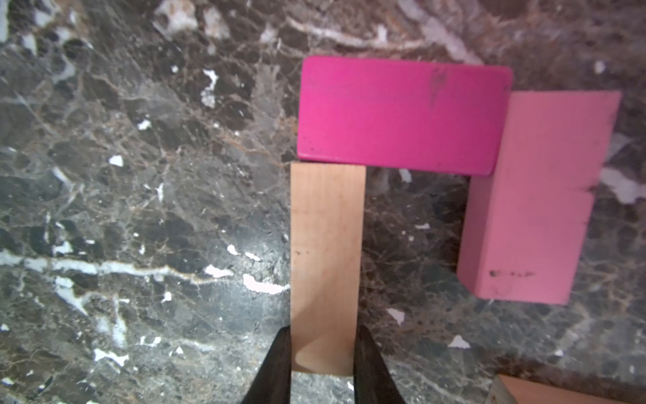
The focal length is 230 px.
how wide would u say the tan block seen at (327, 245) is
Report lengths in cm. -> 2.4 cm
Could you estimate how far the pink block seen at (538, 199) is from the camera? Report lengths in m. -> 0.068 m
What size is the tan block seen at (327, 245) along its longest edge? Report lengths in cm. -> 7.3 cm
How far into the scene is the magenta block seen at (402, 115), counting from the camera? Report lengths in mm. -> 68 mm
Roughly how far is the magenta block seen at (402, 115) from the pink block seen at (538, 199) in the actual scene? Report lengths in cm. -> 4.8 cm
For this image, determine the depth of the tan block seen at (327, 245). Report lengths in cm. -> 7.7 cm
